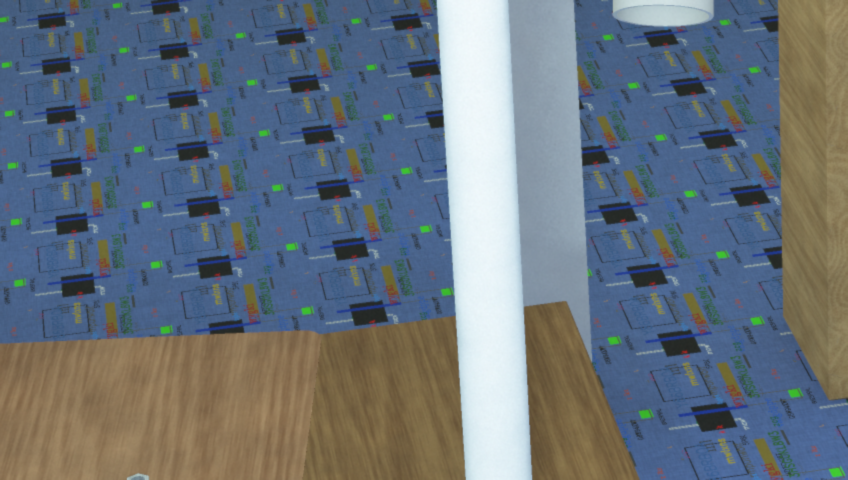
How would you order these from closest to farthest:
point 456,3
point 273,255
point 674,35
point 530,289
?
1. point 456,3
2. point 530,289
3. point 273,255
4. point 674,35

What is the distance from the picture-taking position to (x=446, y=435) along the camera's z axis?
7.350 feet

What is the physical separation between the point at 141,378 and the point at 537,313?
326mm

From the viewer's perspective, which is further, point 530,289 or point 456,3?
point 530,289

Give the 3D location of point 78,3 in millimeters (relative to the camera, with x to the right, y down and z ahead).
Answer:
(-587, -402, 4992)

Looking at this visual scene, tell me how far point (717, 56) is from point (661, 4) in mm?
2529

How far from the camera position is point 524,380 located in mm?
1718

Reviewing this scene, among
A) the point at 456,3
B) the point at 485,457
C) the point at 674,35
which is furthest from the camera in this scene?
the point at 674,35

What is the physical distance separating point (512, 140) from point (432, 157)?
8.910ft

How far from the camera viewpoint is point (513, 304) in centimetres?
169.0

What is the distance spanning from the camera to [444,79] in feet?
5.37

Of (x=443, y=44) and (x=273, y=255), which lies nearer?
(x=443, y=44)

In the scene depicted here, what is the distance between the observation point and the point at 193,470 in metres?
2.22

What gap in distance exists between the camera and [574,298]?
360.2 cm

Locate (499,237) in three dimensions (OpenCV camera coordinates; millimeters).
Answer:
(43, -1, 1667)

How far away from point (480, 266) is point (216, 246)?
2511 mm

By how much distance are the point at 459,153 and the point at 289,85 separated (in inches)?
118.14

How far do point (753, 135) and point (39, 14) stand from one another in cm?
130.8

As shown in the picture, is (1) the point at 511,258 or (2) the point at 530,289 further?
(2) the point at 530,289

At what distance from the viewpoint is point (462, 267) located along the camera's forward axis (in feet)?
5.51

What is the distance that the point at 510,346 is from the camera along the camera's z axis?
1.70 m

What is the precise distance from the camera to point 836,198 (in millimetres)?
3540

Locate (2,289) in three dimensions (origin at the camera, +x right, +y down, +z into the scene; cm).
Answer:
(-58.7, 6.9, 409.4)
